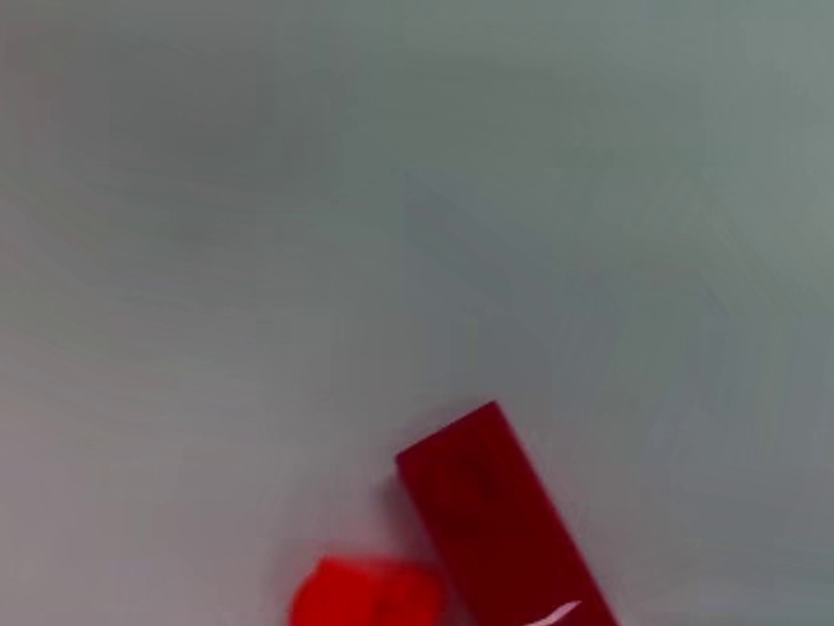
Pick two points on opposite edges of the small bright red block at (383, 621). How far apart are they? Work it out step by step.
True size ≈ 1.9 cm
Endpoints: (287, 621), (440, 621)
Apparent size = 440 - 287 = 153 px
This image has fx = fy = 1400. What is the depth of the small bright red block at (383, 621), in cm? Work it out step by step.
Depth = focal length * true size / apparent size = 1400 * 1.9 / 153 = 17.4 cm
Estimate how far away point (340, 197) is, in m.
0.19
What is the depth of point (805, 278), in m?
0.19
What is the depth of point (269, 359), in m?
0.19
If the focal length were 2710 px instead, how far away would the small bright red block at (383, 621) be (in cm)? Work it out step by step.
Depth = focal length * true size / apparent size = 2710 * 1.9 / 153 = 33.7 cm
